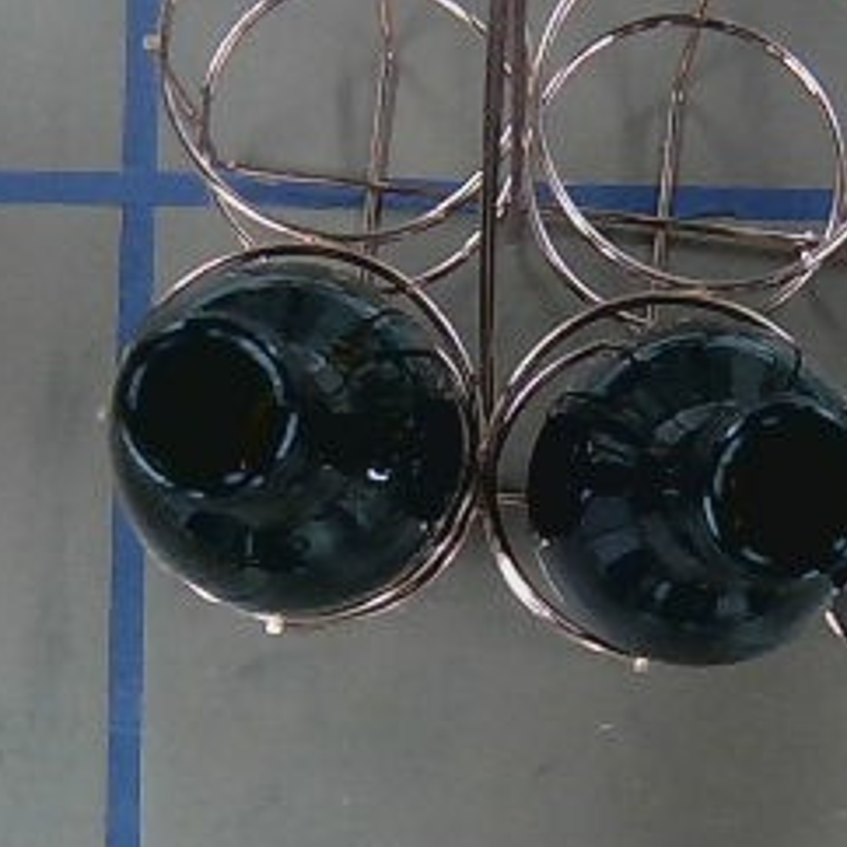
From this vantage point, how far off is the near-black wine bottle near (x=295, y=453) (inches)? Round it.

around 9 inches

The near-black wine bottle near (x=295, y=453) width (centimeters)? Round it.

around 7 centimeters

